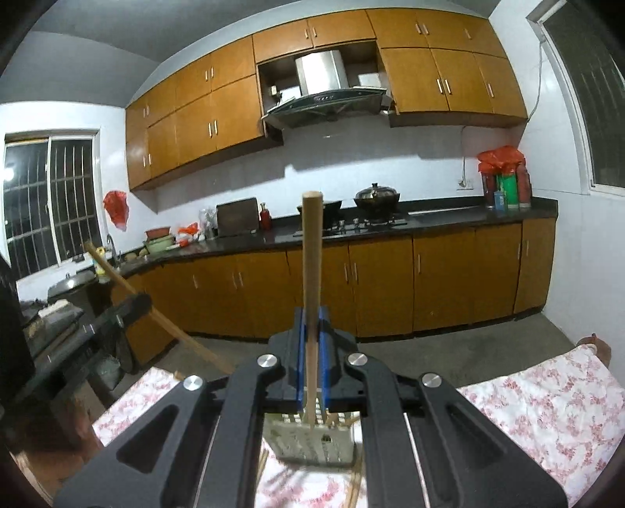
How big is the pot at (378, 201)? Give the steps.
Physical size ≈ 23.5 cm
Edges: (366, 188), (392, 214)
Size in pixels = √((392 - 366)² + (214 - 188)²) = 37 px
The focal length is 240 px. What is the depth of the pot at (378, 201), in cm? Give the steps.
Depth = focal length × physical size / size in pixels = 240 × 23.5 / 37 = 152.4 cm
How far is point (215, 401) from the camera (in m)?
0.062
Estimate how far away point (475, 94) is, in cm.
107.8
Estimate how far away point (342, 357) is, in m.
0.083
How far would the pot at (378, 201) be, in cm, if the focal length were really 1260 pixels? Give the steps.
Depth = focal length × physical size / size in pixels = 1260 × 23.5 / 37 = 800.3 cm
